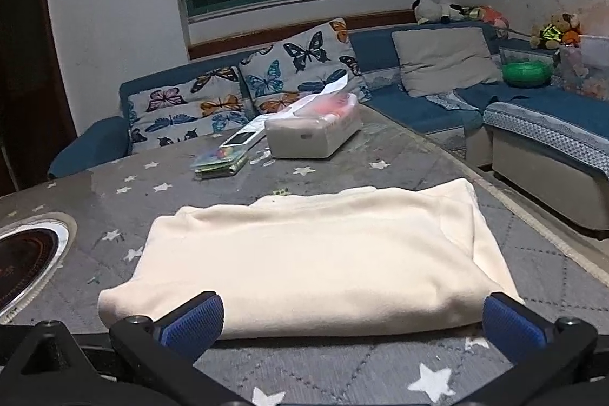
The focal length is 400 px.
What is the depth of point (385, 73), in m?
2.223
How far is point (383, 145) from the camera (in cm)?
51.5
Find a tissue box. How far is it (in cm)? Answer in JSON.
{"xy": [318, 130], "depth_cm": 48.0}
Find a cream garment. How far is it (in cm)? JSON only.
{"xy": [359, 261], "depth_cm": 25.7}
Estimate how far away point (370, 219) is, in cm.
30.7
